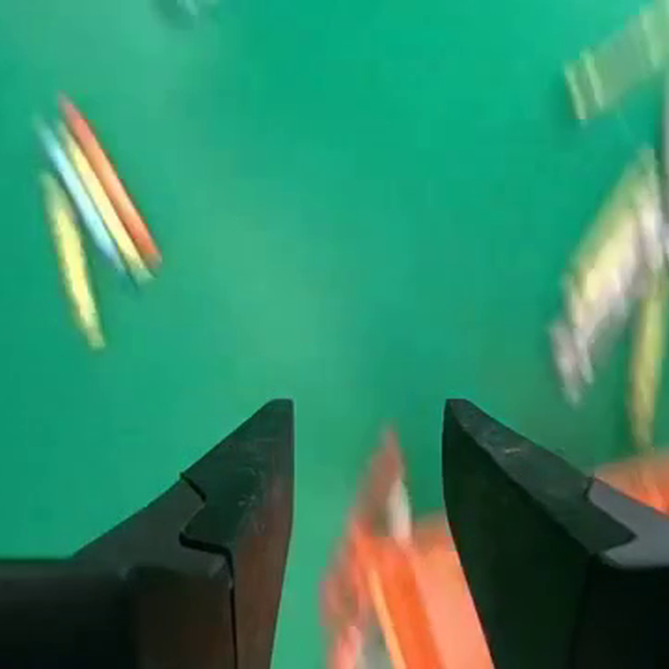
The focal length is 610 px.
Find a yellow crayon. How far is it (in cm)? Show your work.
Position in the image: (71, 258)
Endpoints: (52, 177), (93, 348)
Span in the image = sqrt((93 - 52)^2 + (348 - 177)^2) = 176 px
Physical span: about 9.5 cm
Depth = focal length * physical span / span in the image = 610 * 9.5 / 176 = 32.9 cm
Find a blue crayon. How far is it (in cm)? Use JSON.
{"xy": [88, 213], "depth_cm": 31.6}
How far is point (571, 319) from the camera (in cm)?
29.0
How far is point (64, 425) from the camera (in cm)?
31.4
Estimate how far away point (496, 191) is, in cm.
30.3
